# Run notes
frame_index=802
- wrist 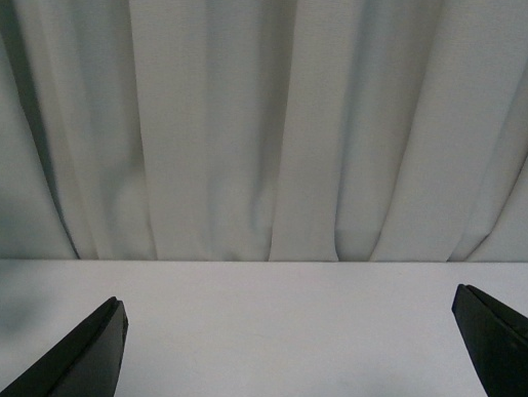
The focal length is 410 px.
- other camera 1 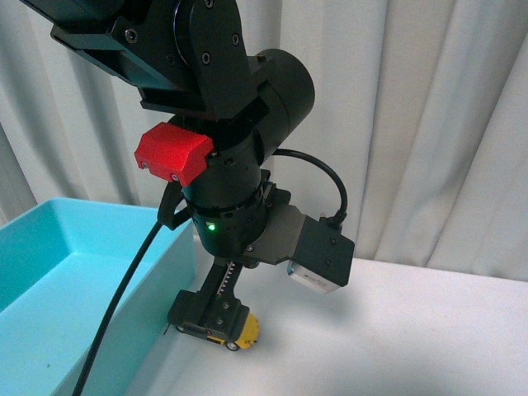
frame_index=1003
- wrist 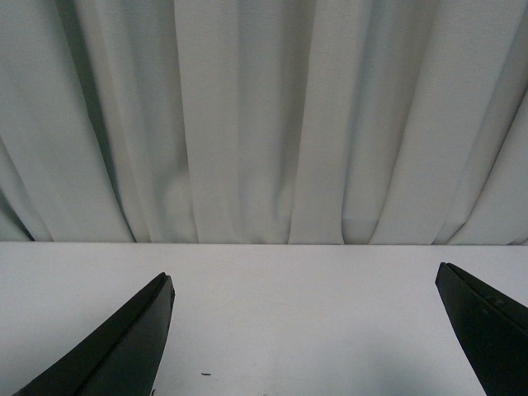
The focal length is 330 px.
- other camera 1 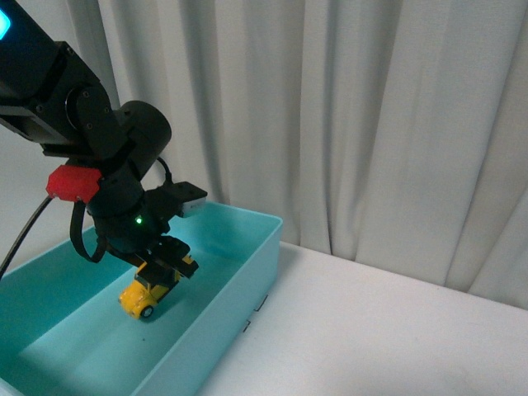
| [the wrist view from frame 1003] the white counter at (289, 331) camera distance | 15.4 in |
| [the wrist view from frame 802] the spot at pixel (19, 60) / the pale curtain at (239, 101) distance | 8.7 in |
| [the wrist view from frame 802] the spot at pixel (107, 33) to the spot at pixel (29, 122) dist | 5.5 in |
